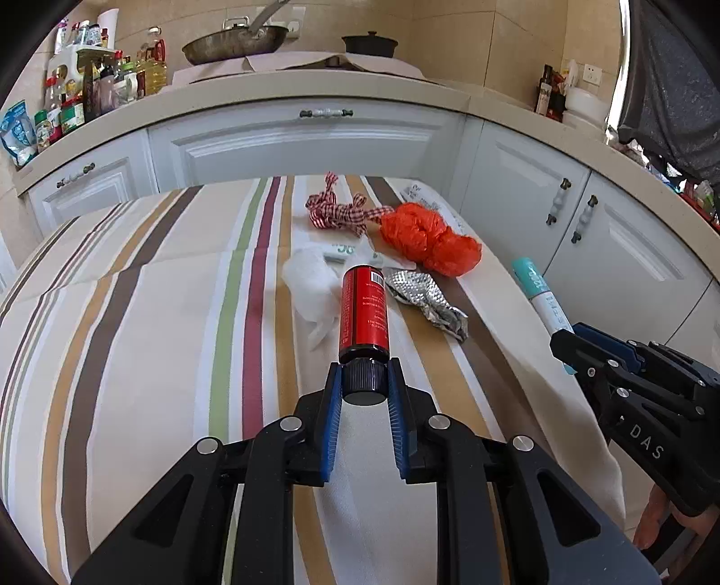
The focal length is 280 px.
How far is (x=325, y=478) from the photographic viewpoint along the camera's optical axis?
65 millimetres

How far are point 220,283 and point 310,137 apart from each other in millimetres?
484

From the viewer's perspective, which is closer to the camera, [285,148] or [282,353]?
[282,353]

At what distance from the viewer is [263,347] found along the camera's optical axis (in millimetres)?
162

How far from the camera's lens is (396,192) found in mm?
358

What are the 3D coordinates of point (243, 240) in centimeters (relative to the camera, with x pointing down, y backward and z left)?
(-6.0, -24.5, 11.7)

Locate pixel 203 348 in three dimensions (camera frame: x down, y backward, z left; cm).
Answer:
(3.0, -15.5, 10.3)

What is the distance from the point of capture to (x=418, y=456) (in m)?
0.07

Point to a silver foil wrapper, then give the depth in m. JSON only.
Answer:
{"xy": [428, 302], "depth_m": 0.187}

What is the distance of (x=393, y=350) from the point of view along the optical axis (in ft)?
0.56

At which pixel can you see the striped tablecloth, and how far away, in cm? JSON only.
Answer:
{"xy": [149, 315], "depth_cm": 16.6}

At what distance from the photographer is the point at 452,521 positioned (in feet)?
0.14

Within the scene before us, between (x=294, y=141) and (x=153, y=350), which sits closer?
(x=153, y=350)

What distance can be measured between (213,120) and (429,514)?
0.65 meters

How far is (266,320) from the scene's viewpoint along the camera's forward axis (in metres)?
0.18

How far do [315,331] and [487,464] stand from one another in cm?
13.2

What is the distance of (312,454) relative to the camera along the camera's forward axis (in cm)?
7.0

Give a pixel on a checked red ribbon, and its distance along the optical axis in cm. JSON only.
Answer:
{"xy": [342, 212], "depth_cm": 25.3}

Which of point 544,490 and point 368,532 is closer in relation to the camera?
point 544,490

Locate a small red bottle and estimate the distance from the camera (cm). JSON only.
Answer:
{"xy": [363, 311], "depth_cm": 12.7}

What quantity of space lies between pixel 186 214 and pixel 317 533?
351 mm

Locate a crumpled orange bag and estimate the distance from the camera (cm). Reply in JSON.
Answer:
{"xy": [428, 236], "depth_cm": 20.6}
